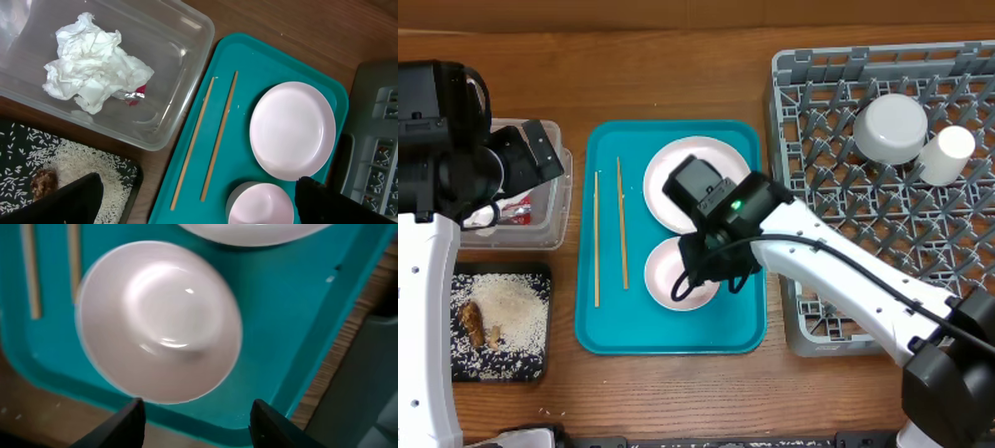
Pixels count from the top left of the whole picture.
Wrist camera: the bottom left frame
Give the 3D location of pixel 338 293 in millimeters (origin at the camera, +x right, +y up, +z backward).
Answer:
(108, 32, -154)

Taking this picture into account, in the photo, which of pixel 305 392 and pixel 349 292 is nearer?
pixel 349 292

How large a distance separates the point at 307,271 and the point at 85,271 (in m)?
0.193

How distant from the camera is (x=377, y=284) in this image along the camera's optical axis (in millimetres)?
155

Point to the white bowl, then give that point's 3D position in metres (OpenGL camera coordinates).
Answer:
(158, 317), at (-0.035, 0.016, -0.181)

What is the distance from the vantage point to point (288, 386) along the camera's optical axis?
0.607 ft

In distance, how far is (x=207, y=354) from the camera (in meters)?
0.183

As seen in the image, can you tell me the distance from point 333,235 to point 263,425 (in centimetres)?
14.9

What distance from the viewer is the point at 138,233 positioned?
0.168 m

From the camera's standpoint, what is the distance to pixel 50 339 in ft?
0.711

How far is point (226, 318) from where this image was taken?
0.160 meters

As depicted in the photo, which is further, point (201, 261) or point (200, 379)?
point (200, 379)

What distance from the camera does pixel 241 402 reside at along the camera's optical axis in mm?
204

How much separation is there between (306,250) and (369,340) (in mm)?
86

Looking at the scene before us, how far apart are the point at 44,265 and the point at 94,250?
0.184 feet

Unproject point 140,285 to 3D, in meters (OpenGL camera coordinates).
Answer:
(-0.047, 0.041, -0.167)

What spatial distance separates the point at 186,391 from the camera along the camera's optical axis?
16.8cm

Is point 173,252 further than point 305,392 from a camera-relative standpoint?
No
